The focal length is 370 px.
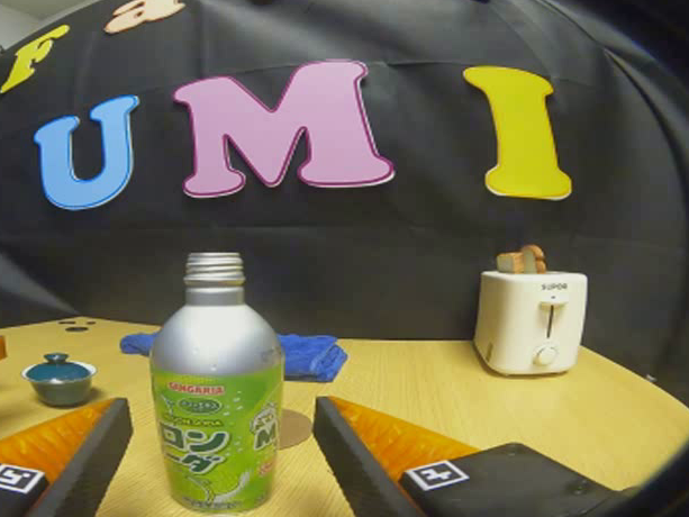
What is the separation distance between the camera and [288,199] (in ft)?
2.034

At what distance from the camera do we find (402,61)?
0.568m

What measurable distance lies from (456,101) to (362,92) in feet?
0.569

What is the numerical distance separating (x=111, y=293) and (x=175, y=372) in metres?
0.673

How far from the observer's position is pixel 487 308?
54.0 centimetres

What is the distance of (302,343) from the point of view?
55.6 centimetres

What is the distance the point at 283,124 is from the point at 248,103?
8.1cm

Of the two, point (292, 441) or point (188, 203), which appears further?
point (188, 203)

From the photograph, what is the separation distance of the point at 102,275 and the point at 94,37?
68.8 cm

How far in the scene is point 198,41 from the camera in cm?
56.5

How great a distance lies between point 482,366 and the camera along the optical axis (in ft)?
1.640

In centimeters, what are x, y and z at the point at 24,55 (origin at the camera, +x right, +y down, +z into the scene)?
(-80.8, -70.3, 54.0)

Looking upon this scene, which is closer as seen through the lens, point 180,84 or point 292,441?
point 292,441

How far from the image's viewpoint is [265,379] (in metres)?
0.168

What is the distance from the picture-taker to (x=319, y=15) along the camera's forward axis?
0.559 m

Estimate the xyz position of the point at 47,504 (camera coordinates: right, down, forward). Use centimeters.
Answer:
(-6.8, 7.5, 4.6)

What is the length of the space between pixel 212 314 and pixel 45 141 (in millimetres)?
810

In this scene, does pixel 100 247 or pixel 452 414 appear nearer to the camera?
pixel 452 414

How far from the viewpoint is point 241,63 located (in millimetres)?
574

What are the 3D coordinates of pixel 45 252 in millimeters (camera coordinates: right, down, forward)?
(-714, -27, 642)

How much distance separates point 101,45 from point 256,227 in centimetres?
63.8
